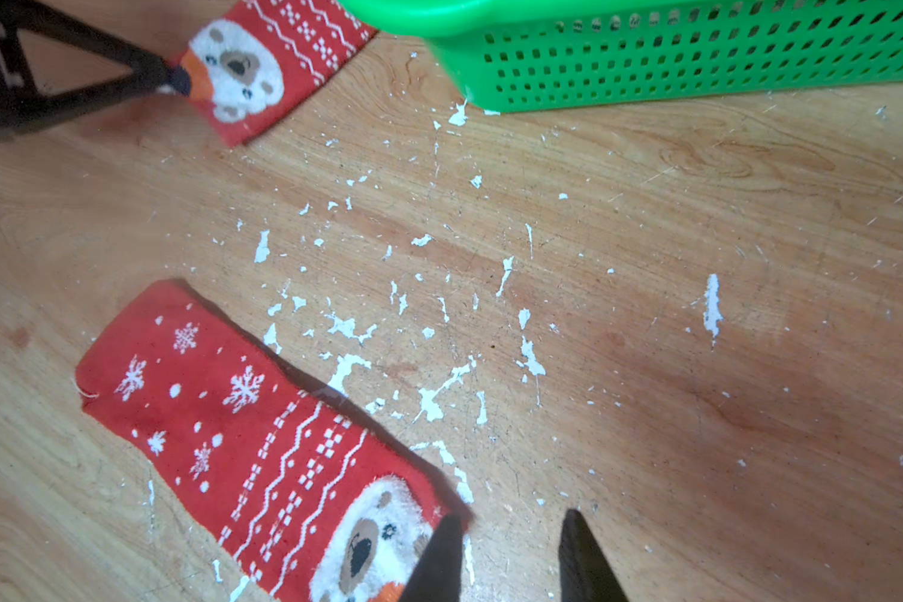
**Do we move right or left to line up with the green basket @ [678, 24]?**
right

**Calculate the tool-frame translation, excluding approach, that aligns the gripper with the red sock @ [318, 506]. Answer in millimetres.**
left 94 mm; down 79 mm

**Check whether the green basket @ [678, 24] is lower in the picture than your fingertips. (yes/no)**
no

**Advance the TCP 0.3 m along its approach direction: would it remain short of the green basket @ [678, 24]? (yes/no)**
no

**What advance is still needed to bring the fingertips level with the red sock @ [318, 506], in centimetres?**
roughly 6.9 cm

